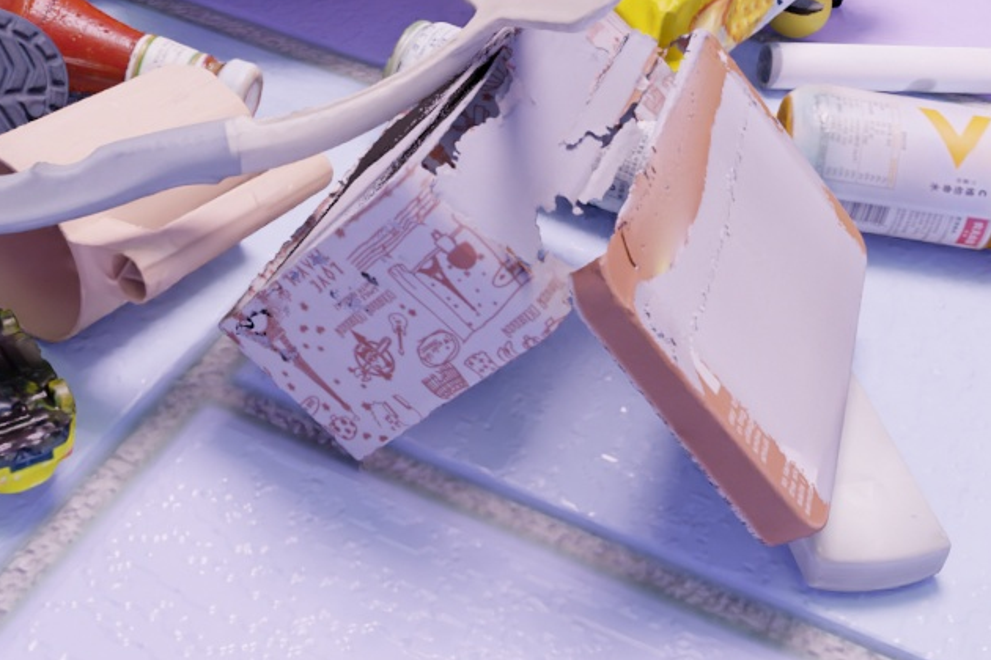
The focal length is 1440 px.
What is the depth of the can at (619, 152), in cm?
69.8
